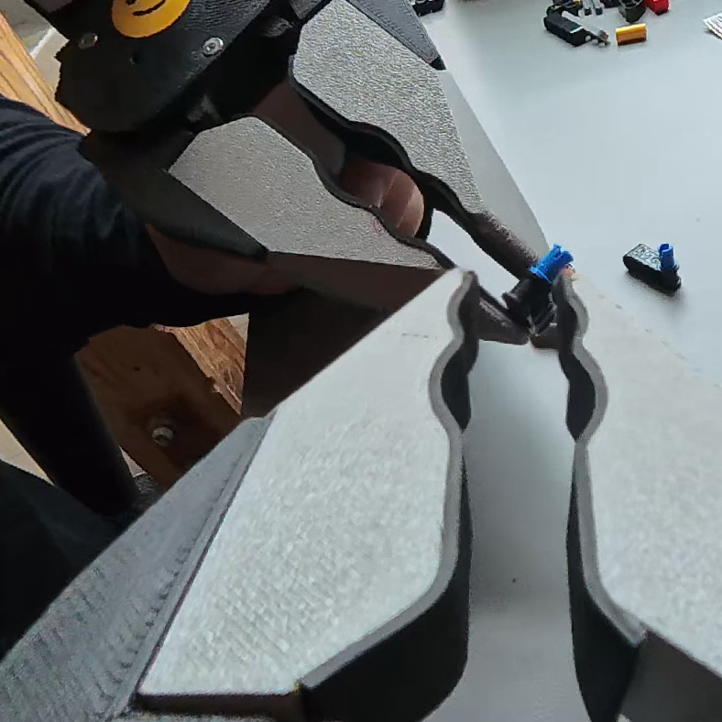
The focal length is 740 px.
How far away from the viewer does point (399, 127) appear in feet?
0.576

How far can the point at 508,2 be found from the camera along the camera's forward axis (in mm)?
473

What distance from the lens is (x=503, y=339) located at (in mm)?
163

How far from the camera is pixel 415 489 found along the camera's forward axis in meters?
0.086

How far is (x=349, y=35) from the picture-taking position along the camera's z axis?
0.628 ft
